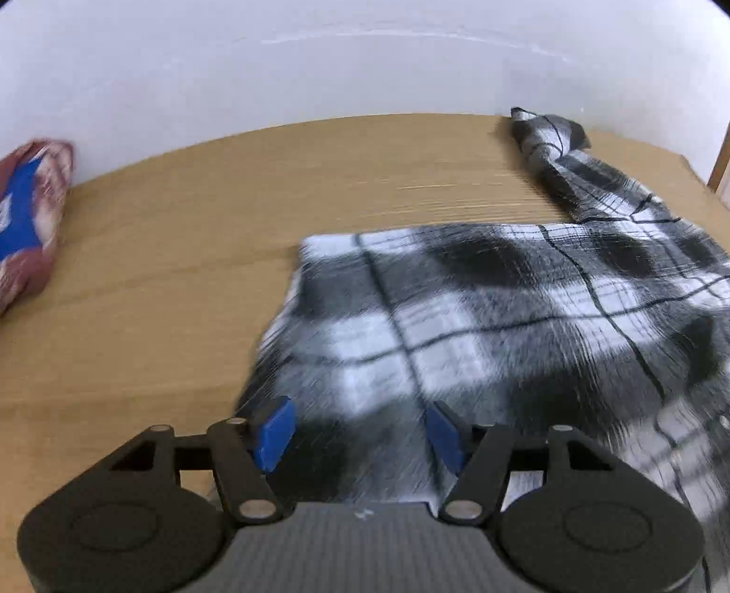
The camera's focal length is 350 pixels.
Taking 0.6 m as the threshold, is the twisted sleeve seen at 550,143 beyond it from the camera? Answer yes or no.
No.
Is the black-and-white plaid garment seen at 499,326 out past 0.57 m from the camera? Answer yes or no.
No.
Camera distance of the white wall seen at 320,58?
Roughly 0.417 m.
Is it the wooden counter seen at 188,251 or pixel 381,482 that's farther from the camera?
The wooden counter seen at 188,251.
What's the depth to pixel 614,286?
Roughly 0.257 m.
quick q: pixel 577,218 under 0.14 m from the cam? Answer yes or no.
No.
